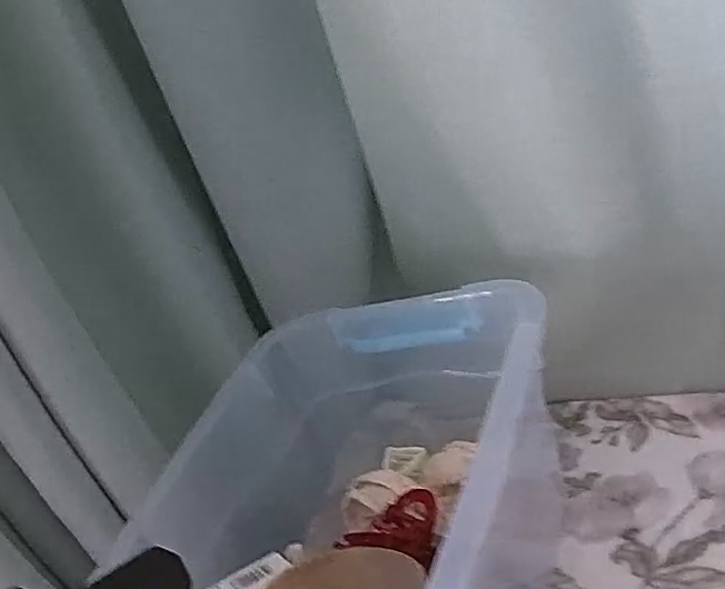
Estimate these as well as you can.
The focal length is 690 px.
**Question:** Which is closer: the surface at 604,423, the surface at 569,529?
[A] the surface at 604,423
[B] the surface at 569,529
**Answer:** B

**Question:** Quick one: depth of the surface at 439,300?
[A] 858mm
[B] 432mm
**Answer:** B

**Question:** How far into the scene is the surface at 1,585, counting from the camera?
[A] 211mm
[B] 333mm
**Answer:** B

